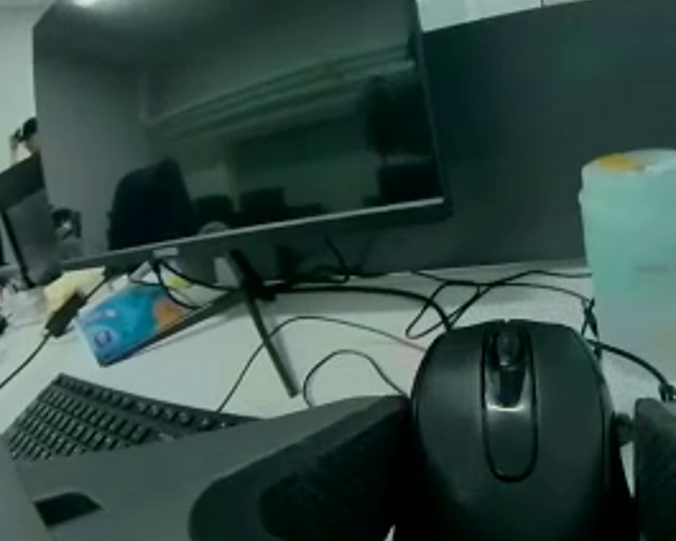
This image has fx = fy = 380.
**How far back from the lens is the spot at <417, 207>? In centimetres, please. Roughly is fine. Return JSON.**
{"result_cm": 31}

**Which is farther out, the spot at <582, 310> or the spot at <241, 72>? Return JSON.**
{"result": "spot at <241, 72>"}

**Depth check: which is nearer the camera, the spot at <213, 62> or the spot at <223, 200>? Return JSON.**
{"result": "spot at <213, 62>"}

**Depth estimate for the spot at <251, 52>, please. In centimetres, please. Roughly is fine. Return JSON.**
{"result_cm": 35}

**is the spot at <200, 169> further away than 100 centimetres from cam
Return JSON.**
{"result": false}

